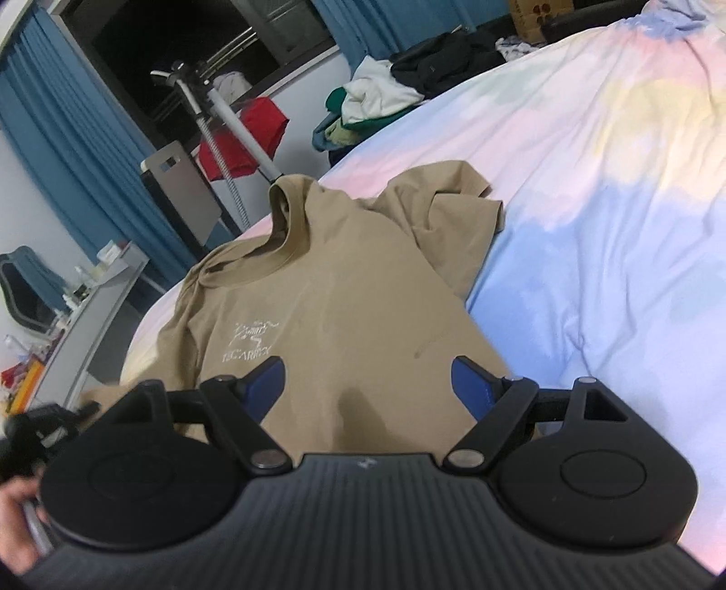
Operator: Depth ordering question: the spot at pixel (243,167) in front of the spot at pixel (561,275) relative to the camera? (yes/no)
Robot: No
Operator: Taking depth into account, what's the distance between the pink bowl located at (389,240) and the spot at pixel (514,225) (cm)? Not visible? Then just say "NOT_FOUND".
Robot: NOT_FOUND
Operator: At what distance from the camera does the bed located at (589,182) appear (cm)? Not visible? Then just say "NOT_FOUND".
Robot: 24.4
